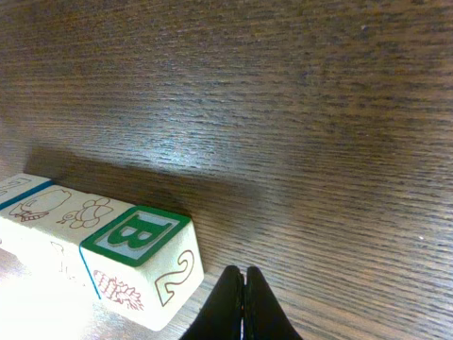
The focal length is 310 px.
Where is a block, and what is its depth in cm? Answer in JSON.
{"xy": [142, 251], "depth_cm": 10.3}
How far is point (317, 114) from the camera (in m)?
0.078
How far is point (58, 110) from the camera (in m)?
0.131
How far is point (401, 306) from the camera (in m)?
0.089
